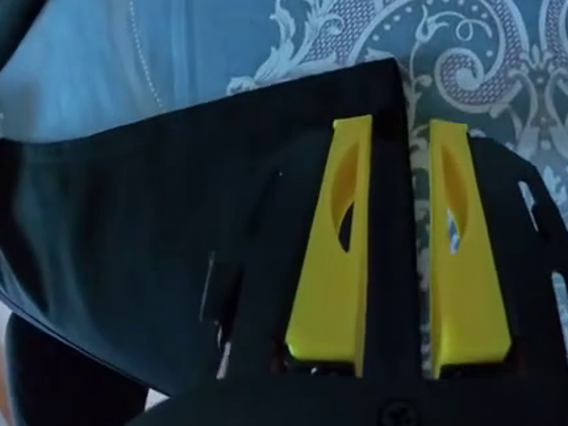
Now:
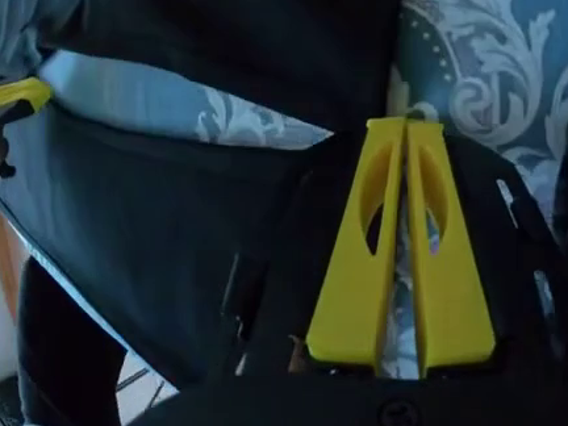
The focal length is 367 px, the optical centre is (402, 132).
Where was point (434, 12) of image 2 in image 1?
out of view
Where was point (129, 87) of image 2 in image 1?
[155, 12]
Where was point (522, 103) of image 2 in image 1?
out of view
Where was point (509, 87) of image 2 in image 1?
out of view
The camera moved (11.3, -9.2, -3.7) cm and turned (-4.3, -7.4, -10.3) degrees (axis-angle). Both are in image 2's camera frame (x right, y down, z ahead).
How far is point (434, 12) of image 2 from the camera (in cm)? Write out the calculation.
In image 1: out of view, so can't triangulate
Depth ≈ 18.3 cm
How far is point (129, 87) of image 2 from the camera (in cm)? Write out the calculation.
In image 1: (155, 12)
Lens distortion: too large to triangulate
Depth ≈ 27.4 cm
